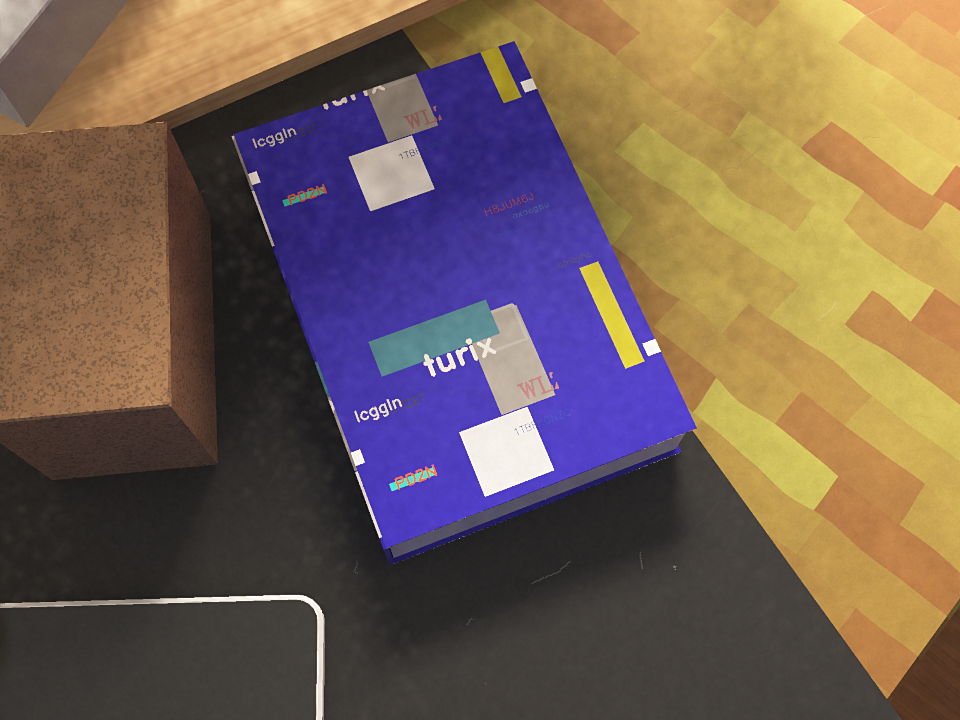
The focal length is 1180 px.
How wide must the gripper open to fit around the book?
approximately 12.4 centimetres
real length of the book?
approximately 18.3 centimetres
Give the 3D distance separating the box located at (105,303) and the book located at (460,300).
approximately 13.1 centimetres
